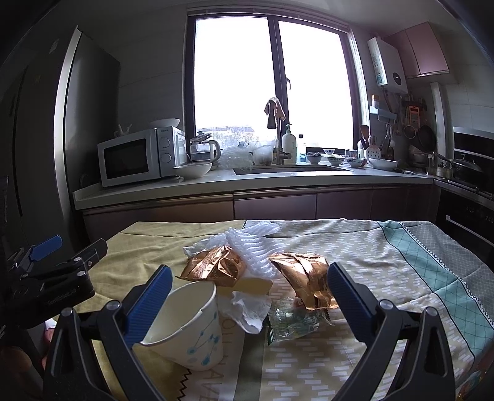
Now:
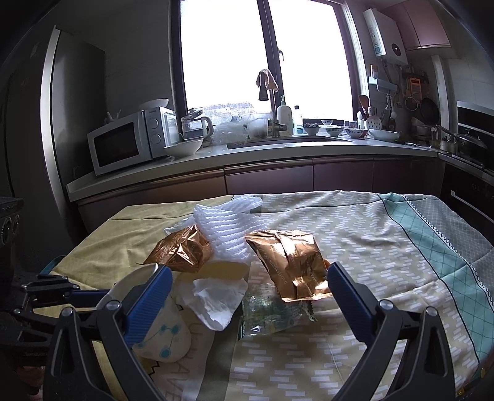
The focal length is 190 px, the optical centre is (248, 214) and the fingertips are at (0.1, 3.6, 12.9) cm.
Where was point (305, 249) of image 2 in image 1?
[320, 268]
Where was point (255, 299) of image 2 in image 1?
[280, 310]
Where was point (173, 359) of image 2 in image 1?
[210, 366]
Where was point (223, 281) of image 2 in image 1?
[251, 295]
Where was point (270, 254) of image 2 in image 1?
[293, 272]
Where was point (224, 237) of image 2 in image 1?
[255, 257]
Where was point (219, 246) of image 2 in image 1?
[253, 264]
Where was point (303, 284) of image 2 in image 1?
[322, 296]
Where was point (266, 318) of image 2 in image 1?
[290, 326]
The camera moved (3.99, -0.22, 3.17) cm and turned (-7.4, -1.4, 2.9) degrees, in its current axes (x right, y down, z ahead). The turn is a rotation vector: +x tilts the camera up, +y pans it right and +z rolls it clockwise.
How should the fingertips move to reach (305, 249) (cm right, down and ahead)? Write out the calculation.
Match in image 1: (320, 268)
Lens distortion: too large to triangulate
Depth by eye ≈ 20.2 cm
Right of the camera ≈ 6.3 cm
Down from the camera ≈ 3.9 cm
From the fingertips = (right, down, depth) - fingertips = (6.3, 3.9, 20.2) - (0.1, 3.6, 12.9) = (6.2, 0.3, 7.3) cm
Between the fingers? no
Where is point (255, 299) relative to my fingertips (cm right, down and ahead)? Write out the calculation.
Match in image 1: (280, 310)
Lens distortion: too large to triangulate
Depth by eye ≈ 19.1 cm
Right of the camera ≈ 0.8 cm
Down from the camera ≈ 9.3 cm
From the fingertips = (right, down, depth) - fingertips = (0.8, 9.3, 19.1) - (0.1, 3.6, 12.9) = (0.7, 5.7, 6.2) cm
Between the fingers? no
